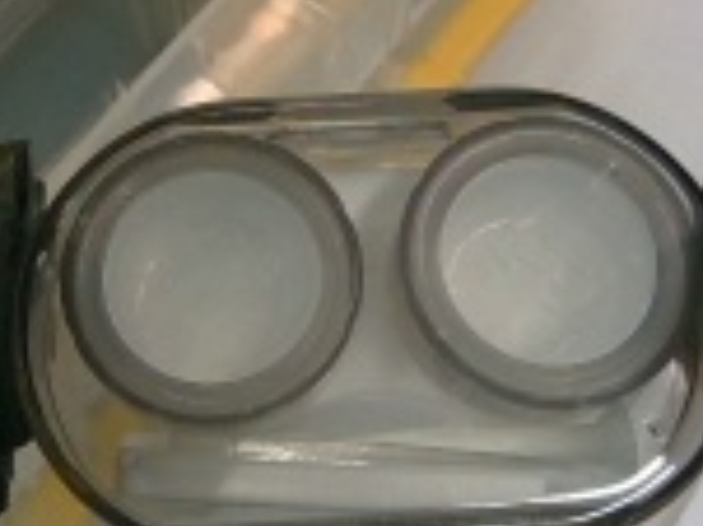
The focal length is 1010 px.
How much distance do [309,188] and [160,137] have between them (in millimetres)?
12

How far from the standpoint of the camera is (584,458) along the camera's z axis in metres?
0.077

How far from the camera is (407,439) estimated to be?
7.7 centimetres

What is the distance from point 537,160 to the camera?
8.0 cm

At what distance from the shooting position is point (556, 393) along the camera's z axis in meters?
0.077

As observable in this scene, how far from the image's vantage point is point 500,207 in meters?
0.080

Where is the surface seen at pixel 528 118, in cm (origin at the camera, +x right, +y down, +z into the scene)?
(1.4, -1.2, 8.1)

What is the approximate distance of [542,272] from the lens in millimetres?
78

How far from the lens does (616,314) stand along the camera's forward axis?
0.255ft

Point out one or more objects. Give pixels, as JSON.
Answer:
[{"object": "small clear oval case", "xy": [374, 323]}, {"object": "open clear tray", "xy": [588, 90]}]

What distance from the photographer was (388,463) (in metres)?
0.076

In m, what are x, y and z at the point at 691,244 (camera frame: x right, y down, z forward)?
(0.026, -0.002, 0.080)
